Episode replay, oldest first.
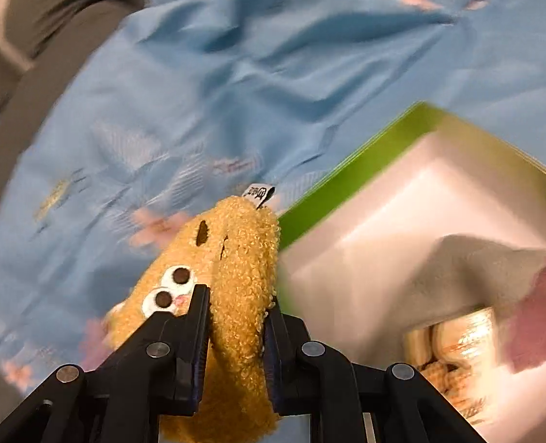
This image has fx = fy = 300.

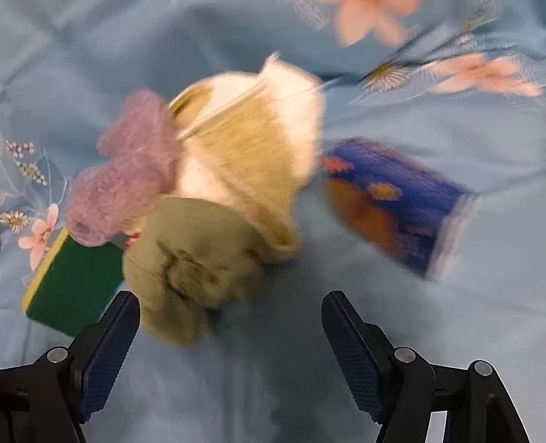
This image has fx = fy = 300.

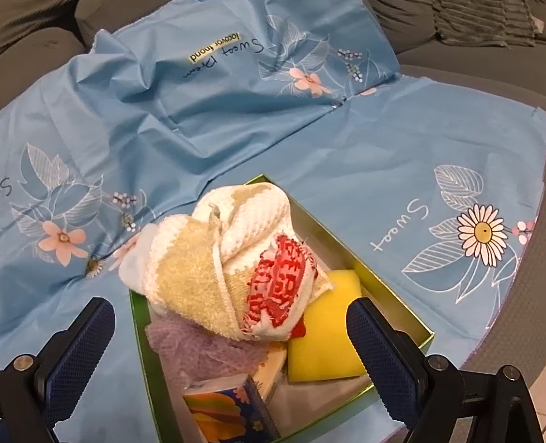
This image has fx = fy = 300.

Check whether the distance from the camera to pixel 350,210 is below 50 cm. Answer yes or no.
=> Yes
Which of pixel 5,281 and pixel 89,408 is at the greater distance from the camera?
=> pixel 5,281
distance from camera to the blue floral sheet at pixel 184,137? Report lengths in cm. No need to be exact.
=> 51
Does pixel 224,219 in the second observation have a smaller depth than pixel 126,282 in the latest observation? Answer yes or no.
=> Yes
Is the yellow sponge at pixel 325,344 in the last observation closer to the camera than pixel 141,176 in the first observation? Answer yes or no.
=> Yes
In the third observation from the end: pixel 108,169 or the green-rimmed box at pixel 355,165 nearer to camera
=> green-rimmed box at pixel 355,165
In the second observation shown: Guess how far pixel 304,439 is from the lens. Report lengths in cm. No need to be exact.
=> 12
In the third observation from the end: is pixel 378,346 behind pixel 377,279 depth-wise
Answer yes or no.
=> No
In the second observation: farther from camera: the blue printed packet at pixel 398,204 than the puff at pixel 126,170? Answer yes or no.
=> No
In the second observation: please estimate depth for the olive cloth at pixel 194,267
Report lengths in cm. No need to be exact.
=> 15
